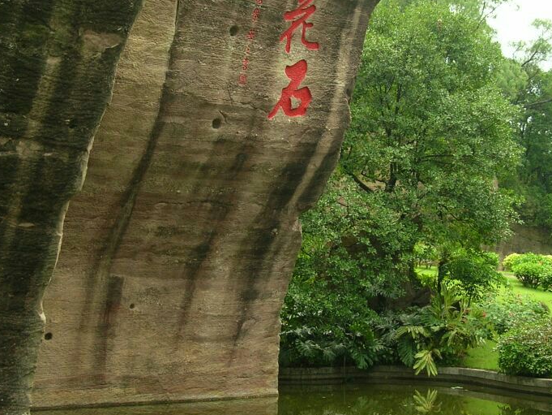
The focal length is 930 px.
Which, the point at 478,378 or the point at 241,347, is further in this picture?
the point at 478,378

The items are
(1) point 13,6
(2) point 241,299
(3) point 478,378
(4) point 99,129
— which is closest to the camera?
(1) point 13,6

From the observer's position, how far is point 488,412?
9.53 metres

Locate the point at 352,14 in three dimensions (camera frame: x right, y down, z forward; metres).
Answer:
(0.74, -1.87, 9.00)

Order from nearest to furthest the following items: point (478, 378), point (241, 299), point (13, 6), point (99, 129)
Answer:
point (13, 6) < point (99, 129) < point (241, 299) < point (478, 378)

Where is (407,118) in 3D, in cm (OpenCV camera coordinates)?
(172, -117, 1222)

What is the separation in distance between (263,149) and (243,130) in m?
0.33

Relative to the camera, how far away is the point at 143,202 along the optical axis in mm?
8425

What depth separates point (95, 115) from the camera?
18.8 ft

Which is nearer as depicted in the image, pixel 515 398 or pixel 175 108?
pixel 175 108

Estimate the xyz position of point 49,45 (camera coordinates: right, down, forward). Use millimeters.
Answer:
(-1314, -942, 5401)

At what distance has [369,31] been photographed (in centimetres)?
1294

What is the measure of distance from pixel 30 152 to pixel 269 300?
446 cm

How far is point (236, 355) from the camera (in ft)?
30.9

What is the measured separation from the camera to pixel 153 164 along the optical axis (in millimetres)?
8291

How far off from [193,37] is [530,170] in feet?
84.3

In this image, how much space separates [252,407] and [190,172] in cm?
242

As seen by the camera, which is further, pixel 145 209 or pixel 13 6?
pixel 145 209

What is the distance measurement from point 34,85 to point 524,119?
27.8 meters

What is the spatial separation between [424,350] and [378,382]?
0.71m

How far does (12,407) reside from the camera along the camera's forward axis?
19.7ft

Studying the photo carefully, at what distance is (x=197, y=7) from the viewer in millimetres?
7974

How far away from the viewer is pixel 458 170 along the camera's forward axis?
1219cm
